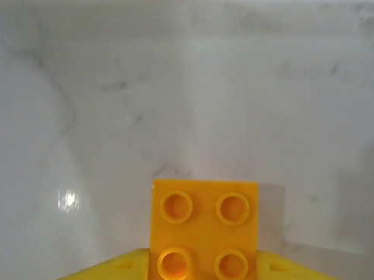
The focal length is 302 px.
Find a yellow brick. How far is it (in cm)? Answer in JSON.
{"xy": [203, 249], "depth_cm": 8.6}
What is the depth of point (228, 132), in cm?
11.7
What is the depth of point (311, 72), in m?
0.119
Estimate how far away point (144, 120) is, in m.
0.120
